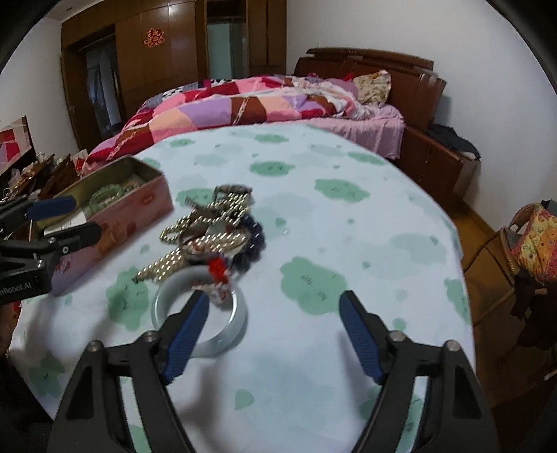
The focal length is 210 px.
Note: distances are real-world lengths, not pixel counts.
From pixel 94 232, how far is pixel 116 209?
6.7 centimetres

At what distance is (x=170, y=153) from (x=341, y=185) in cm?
32.0

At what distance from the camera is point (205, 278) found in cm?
15.9

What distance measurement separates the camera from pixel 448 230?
0.197 m

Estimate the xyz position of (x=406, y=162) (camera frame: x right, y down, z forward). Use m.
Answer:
(0.982, -0.552, 1.268)

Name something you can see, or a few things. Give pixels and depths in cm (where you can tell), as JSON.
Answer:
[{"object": "table", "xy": [348, 216], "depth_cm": 22.3}, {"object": "pale jade bangle", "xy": [236, 322]}, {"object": "open pink tin", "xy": [118, 213], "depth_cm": 18.2}, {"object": "patchwork quilt", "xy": [244, 105], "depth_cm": 89.8}]

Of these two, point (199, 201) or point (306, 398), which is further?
point (199, 201)

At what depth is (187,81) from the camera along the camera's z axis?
2.353 m

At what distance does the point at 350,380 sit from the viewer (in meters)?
0.104

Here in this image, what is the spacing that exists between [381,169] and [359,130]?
39.75 inches

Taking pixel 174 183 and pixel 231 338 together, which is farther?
pixel 174 183

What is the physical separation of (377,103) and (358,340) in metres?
1.720

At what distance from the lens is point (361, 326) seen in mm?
81

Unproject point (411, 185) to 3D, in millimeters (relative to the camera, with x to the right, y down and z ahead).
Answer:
(208, -78, 263)

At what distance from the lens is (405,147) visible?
123.1 centimetres

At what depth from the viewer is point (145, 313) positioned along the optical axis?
0.469ft

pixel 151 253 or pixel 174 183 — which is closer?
pixel 151 253

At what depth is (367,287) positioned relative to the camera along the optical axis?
0.156m
